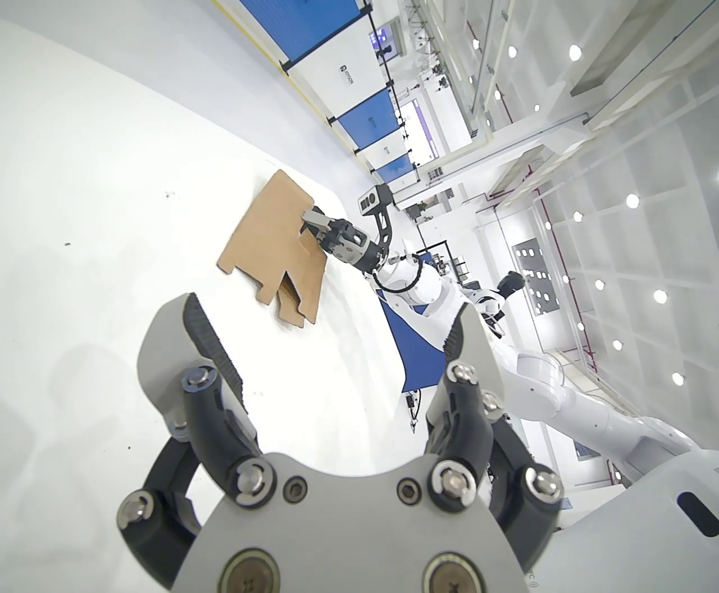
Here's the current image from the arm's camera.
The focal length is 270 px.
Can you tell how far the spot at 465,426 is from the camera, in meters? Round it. 0.07 meters
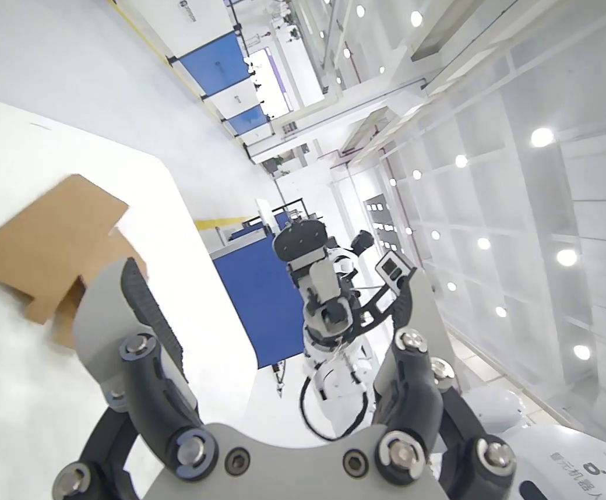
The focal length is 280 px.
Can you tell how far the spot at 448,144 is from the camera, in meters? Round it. 5.48 meters
